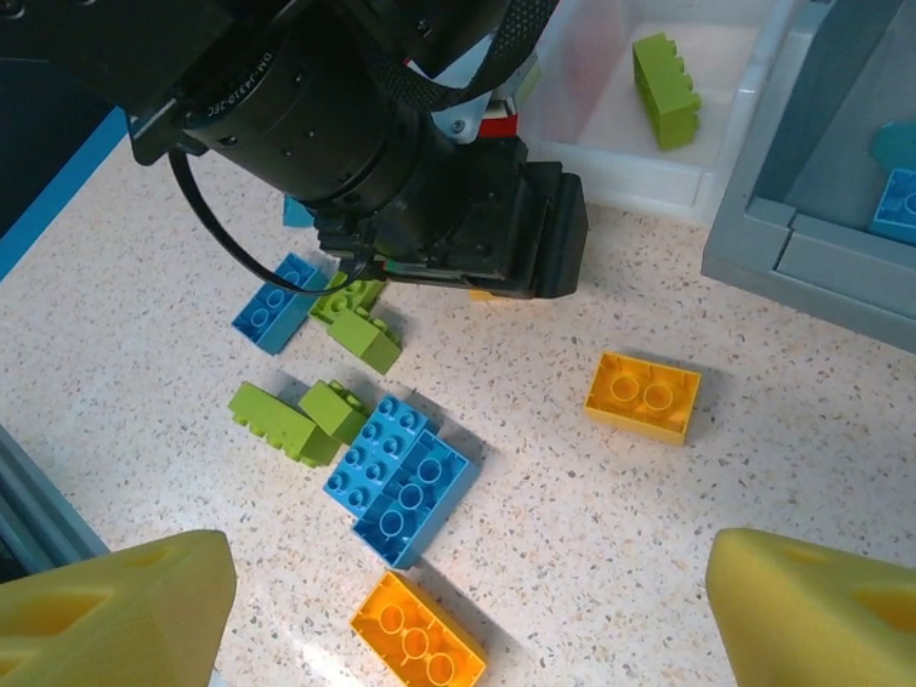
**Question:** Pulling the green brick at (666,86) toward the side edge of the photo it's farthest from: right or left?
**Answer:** left

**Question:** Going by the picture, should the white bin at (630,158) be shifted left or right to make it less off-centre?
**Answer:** left

